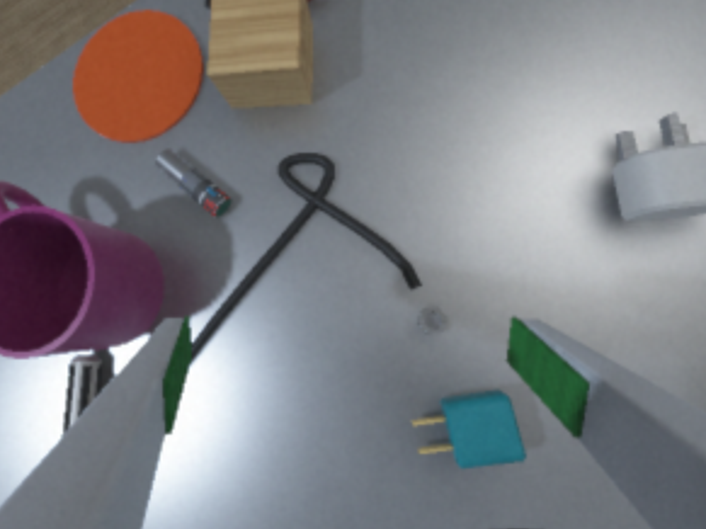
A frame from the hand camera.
distance from the coaster at (137, 76) to the nut at (440, 314) is roughly 22.8 cm
Looking through the camera, the plug at (675, 175) is about 24.9 cm away.
As for the cube at (263, 44) and the coaster at (137, 76), the farther away is the coaster.
The point at (571, 280) is at a depth of 28.3 cm.
